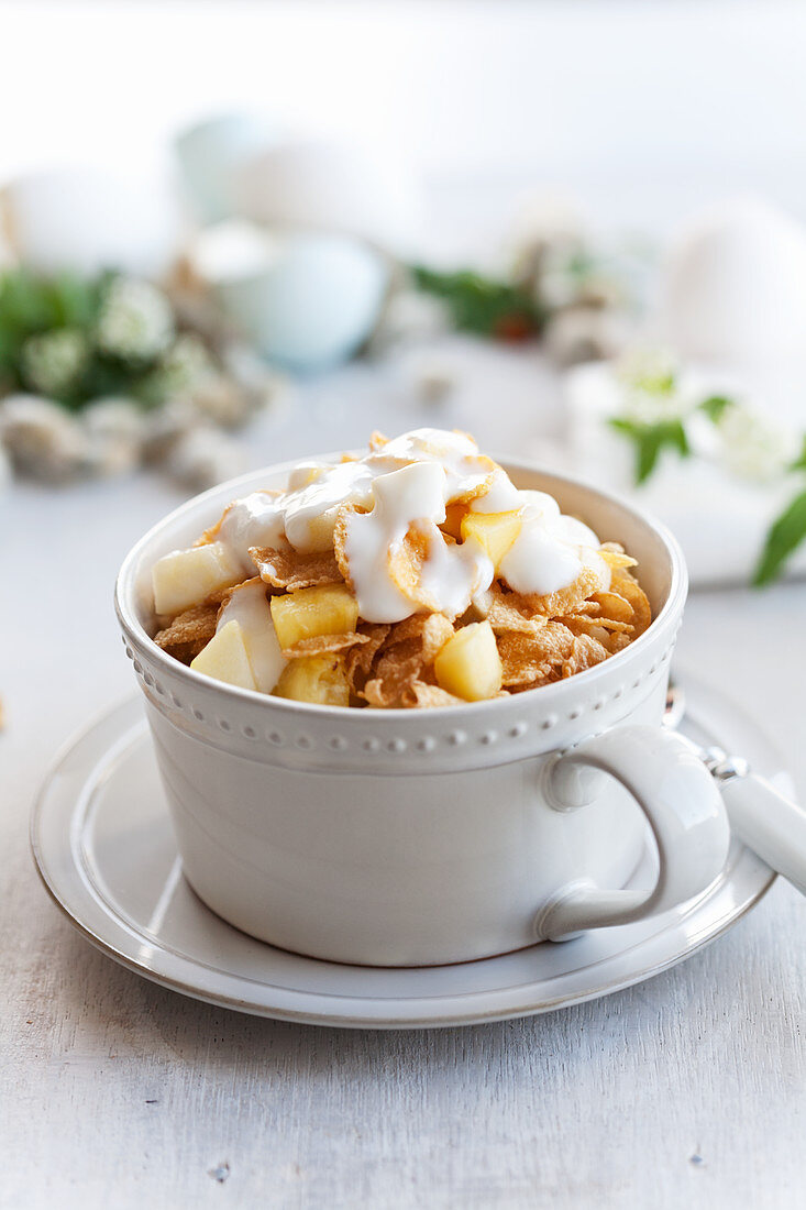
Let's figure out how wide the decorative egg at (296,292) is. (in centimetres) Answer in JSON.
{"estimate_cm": 4.4}
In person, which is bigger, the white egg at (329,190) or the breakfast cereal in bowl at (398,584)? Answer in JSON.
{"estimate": "breakfast cereal in bowl"}
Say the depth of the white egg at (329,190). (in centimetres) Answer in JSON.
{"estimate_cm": 65.1}
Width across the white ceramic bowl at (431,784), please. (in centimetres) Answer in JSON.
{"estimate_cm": 10.4}
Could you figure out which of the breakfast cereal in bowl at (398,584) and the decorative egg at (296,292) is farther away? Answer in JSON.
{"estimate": "decorative egg"}
